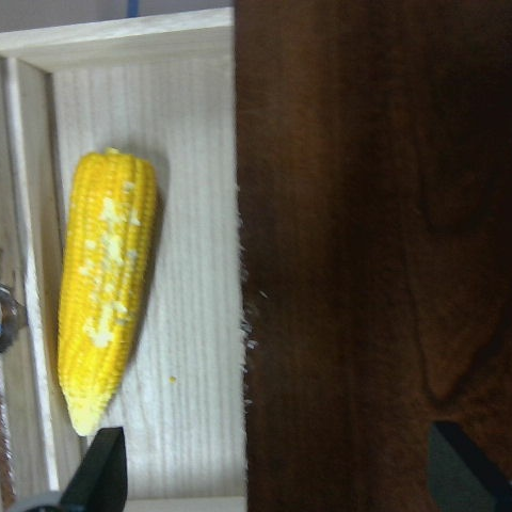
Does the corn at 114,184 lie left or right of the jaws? left
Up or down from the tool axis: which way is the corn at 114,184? up
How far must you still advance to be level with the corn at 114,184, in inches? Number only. 5.4
